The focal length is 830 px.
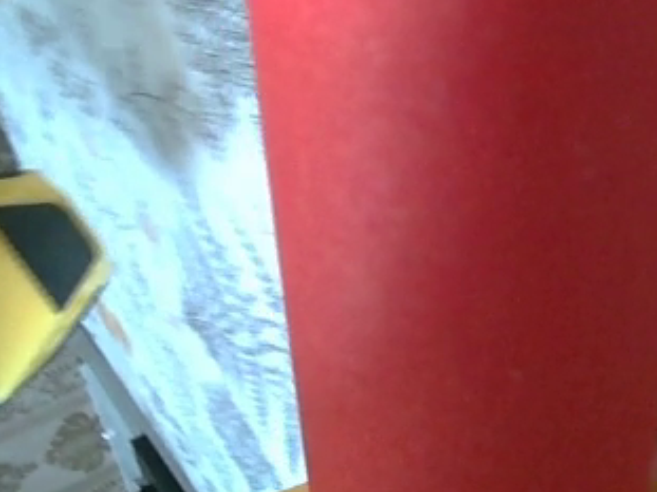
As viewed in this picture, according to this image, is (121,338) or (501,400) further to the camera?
(121,338)

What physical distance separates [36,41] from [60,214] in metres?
0.197

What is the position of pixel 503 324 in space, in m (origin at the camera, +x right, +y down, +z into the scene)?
(0.010, 0.004, 0.047)

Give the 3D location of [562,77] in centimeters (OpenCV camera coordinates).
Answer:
(1.2, -0.8, 4.0)

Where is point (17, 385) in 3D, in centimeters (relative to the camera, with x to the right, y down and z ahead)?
(-7.6, 3.4, 22.2)

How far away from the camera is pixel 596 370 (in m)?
0.049

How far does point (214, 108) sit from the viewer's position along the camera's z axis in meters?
0.198

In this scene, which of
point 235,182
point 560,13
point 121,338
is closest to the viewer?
point 560,13

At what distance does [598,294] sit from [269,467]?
0.262m

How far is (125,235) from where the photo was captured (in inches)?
14.14

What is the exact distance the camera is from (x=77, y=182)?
0.415 meters

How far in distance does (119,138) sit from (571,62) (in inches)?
10.80

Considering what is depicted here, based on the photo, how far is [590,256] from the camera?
0.045 meters

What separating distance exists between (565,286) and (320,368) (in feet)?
0.059

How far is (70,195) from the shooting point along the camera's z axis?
17.76 inches

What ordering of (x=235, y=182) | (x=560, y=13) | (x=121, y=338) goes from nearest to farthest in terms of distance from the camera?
(x=560, y=13) < (x=235, y=182) < (x=121, y=338)

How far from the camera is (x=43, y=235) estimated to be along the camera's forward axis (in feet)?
0.651

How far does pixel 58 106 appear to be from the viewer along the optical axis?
0.380 meters

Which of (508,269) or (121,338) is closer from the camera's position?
(508,269)

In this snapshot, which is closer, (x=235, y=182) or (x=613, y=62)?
(x=613, y=62)

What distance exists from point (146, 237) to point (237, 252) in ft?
0.347

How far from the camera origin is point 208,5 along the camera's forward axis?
0.579ft

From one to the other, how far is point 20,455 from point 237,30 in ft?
2.327
